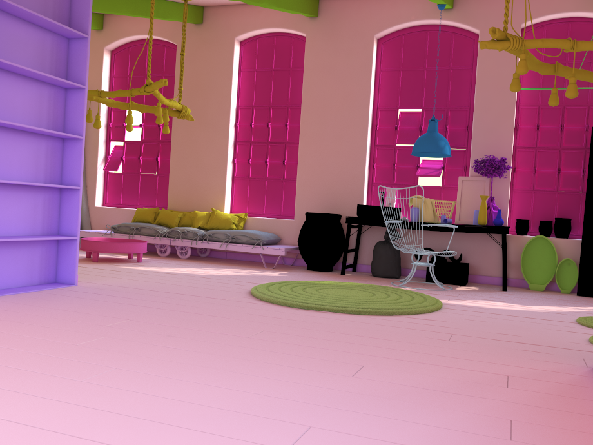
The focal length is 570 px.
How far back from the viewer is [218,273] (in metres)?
7.18

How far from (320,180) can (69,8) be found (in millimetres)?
4377

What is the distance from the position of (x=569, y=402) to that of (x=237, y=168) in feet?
24.3

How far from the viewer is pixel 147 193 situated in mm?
10167

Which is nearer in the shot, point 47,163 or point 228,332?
point 228,332

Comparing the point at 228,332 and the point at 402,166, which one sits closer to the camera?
the point at 228,332

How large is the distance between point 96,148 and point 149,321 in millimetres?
7072

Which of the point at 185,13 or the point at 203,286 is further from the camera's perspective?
the point at 185,13

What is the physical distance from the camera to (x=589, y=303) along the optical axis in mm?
6484

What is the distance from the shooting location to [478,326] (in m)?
4.63

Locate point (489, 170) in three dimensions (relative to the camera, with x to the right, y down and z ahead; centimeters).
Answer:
(253, -68, 743)

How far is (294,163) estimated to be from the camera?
9170mm

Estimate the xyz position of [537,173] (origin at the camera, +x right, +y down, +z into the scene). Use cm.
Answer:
(335, -68, 787)

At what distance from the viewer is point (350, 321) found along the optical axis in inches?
176

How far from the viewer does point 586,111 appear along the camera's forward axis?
25.1 feet

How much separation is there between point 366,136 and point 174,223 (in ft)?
10.9

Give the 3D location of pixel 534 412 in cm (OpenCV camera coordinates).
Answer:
(107, 85, 253)

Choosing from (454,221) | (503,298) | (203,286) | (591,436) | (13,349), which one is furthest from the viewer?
(454,221)

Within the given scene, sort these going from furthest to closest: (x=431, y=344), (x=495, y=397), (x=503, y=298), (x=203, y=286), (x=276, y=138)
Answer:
(x=276, y=138)
(x=503, y=298)
(x=203, y=286)
(x=431, y=344)
(x=495, y=397)

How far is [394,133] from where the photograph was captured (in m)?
8.59

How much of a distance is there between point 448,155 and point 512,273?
1903mm

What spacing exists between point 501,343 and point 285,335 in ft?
5.03

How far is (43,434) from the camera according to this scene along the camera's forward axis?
2.01 m
